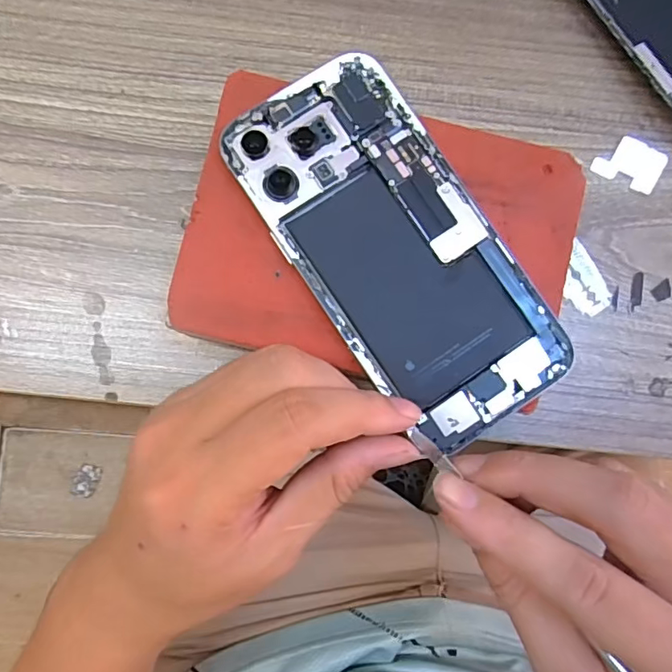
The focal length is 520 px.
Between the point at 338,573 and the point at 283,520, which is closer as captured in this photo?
the point at 283,520

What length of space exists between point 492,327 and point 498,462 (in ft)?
0.181

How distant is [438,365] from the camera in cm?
21.0

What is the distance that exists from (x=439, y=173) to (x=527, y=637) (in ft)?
0.596

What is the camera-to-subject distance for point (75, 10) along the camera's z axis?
26.5 centimetres

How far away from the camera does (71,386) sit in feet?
0.814

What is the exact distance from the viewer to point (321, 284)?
0.696 ft

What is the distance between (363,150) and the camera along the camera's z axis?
0.218 meters

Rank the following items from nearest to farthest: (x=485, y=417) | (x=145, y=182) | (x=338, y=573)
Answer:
1. (x=485, y=417)
2. (x=145, y=182)
3. (x=338, y=573)

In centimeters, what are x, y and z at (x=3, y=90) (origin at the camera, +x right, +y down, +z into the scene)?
(-16.6, -12.2, 26.0)

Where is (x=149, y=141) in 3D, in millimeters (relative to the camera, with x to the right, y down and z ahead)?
(-94, -98, 262)

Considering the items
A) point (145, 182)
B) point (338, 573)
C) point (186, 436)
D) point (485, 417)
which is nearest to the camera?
point (186, 436)

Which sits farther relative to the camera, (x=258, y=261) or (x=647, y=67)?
(x=647, y=67)

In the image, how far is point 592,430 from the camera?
0.843 ft

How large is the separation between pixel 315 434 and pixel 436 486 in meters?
0.051

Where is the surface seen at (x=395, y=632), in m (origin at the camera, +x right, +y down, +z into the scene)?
(0.037, 0.184, 0.324)

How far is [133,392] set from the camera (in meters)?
0.249

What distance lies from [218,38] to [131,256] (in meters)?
0.121

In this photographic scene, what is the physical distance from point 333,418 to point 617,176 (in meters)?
0.206

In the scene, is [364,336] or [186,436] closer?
[186,436]

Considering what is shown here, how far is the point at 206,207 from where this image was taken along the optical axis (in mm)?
220

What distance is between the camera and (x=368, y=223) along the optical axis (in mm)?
215

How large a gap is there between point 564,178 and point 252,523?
0.194 metres
